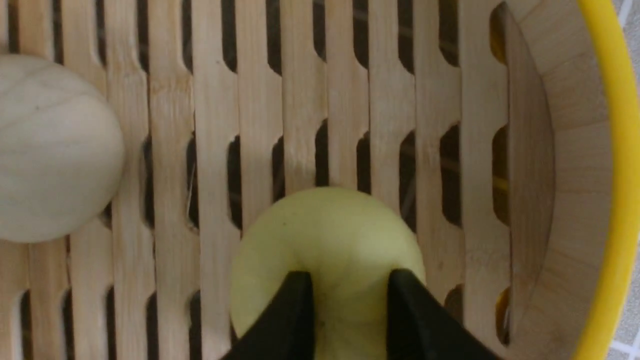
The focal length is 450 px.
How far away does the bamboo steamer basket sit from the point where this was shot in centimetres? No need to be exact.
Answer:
approx. 14 cm
